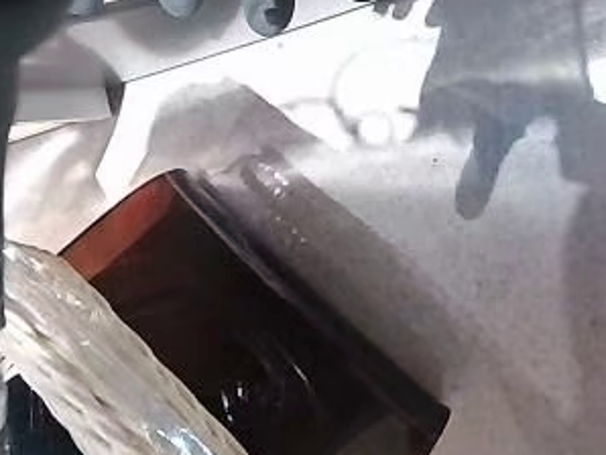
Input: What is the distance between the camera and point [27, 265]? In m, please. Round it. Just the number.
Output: 0.21
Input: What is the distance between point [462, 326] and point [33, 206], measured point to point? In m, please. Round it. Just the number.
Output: 0.53
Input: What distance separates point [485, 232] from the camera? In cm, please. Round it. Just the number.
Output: 53
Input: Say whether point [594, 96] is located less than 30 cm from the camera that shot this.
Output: no
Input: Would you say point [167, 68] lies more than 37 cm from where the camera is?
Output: yes
